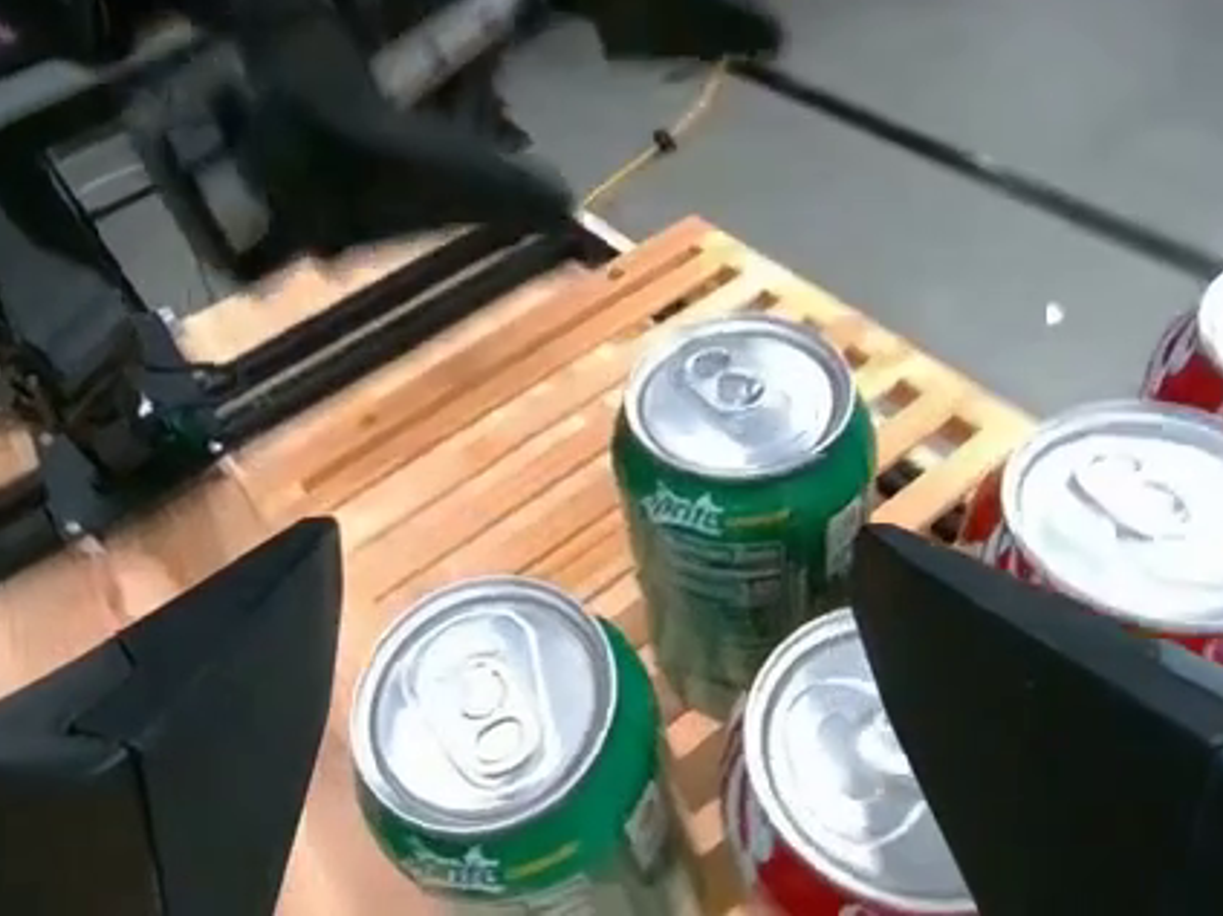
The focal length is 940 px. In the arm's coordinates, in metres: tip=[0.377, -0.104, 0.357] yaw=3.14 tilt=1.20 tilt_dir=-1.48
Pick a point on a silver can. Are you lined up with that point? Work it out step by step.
Silver can: pixel (839, 845)
Where the gripper would land if lowered straight down: (699, 825)
Error right in the picture ≈ 0.022 m
Error up in the picture ≈ -0.006 m
Picture right, in the arm's axes = (cos(yaw), sin(yaw)) = (cos(3.14), sin(3.14)) = (-1.000, 0.002)
Picture up, in the arm's axes = (-sin(yaw), cos(yaw)) = (-0.002, -1.000)
Move = error right * picture right + error up * picture up = 0.022 * (-1.000, 0.002) + (-0.006) * (-0.002, -1.000) = (-0.022, 0.006) m
Goal = tip + move = (0.377, -0.104) + (-0.022, 0.006) = (0.355, -0.098) m
Length of the move = sqrt((-0.022)^2 + 0.006^2) = 0.023 m
Lined up (within 0.02 m)? 0.023 >= 0.02, so no
